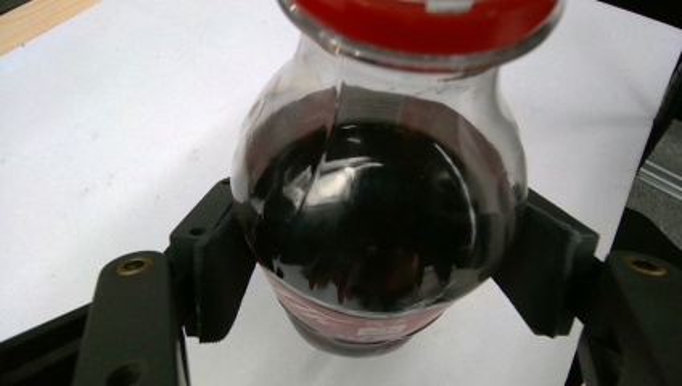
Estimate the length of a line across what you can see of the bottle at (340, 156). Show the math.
Physical size ≈ 6.8 cm
Edges: (240, 137), (524, 191)
Apparent size = √((524 − 240)² + (191 − 137)²) = 289 px
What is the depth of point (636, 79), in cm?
31.3
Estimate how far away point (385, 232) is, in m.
0.07
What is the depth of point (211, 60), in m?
0.31
